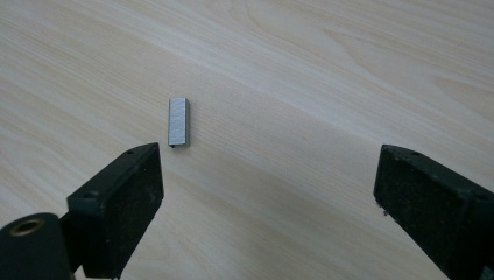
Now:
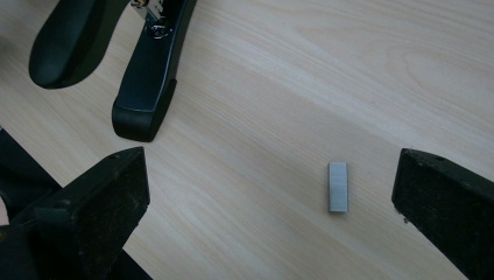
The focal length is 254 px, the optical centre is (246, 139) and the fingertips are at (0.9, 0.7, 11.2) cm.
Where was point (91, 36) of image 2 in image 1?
out of view
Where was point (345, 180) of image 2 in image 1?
[184, 114]
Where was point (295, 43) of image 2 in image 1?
out of view
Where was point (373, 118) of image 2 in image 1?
[217, 58]
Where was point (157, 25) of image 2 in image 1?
out of view
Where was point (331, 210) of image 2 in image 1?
[170, 144]
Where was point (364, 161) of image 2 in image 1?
[208, 98]
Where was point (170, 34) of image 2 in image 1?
out of view
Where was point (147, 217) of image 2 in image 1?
out of view
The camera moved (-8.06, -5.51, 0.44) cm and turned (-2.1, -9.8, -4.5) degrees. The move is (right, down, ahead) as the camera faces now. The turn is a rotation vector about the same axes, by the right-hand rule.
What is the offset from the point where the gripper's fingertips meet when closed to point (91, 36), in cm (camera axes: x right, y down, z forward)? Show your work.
Match in image 1: out of view, so can't triangulate
Depth ~ 13.1 cm
Right of the camera = (x - centre x) * depth / focal length = (91 - 246) * 13.1 / 254 = -8.0 cm
Down from the camera = (y - centre y) * depth / focal length = (36 - 139) * 13.1 / 254 = -5.3 cm
Offset = (right, down, depth) - fingertips = (-8.0, -5.3, 13.1) - (0.9, 0.7, 11.2) = (-8.9, -6.0, 1.9) cm
Between the fingers? no
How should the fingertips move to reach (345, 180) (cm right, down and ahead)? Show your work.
Match in image 1: (184, 114)
Lens distortion: small
Corrected for the turn = (184, 114) rotated by (2.1, 9.8, 4.5) degrees = (231, 102)
Disparity in x = 231 - 345 = -114 px
Pixels from centre = 231 - 246 = -15 px
Depth = (focal length * move right - pixels from centre * move ahead) / disparity = (254 * (-8.06) - (-15) * 0.44) / (-114) = (-2047.24 - (-6.6)) / (-114) = -2040.64 / (-114) = 17.9 cm
Right of the camera = (x - centre x) * depth / focal length = (345 - 246) * 17.9 / 254 = 7.0 cm
Down from the camera = (y - centre y) * depth / focal length = (180 - 139) * 17.9 / 254 = 2.9 cm
Offset = (right, down, depth) - fingertips = (7.0, 2.9, 17.9) - (0.9, 0.7, 11.2) = (6.1, 2.2, 6.7) cm
Between the fingers? no
